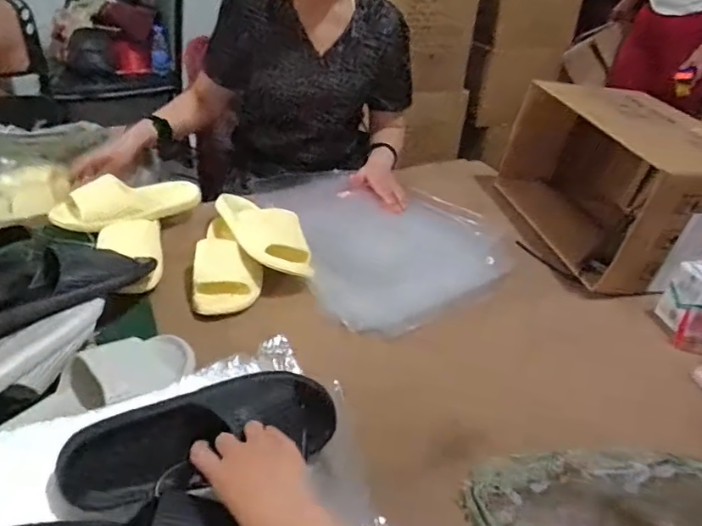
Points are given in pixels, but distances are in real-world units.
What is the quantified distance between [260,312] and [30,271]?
1.021 feet

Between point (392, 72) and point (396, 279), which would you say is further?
point (392, 72)

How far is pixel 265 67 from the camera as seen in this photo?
110.6cm

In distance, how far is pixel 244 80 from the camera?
1131mm

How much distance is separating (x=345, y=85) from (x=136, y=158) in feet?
1.542

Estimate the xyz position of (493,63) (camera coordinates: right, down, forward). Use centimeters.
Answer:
(52.9, -74.0, 193.6)

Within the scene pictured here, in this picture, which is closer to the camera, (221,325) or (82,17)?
(221,325)

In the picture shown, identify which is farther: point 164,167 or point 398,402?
point 164,167

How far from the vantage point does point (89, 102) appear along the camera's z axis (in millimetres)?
1959

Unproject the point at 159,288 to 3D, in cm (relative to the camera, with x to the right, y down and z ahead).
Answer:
(-29.2, 3.9, 82.0)

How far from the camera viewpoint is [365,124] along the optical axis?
120.9cm

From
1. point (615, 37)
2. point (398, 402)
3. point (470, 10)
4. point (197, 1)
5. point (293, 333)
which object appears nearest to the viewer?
point (398, 402)

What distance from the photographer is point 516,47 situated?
1.898 meters

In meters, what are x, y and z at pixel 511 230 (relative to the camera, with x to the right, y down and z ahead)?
(0.304, -0.061, 0.991)

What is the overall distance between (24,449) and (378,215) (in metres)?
0.686

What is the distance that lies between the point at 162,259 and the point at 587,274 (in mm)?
688

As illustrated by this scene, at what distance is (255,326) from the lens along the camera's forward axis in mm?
782

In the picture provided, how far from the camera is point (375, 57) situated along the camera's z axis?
112.5 cm

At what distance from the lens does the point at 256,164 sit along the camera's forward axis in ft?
3.918

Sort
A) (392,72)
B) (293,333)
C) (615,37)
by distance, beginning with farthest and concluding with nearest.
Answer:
1. (615,37)
2. (392,72)
3. (293,333)

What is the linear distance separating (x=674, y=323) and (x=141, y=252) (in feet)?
2.706

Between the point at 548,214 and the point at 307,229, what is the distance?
469 mm

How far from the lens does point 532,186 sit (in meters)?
1.034
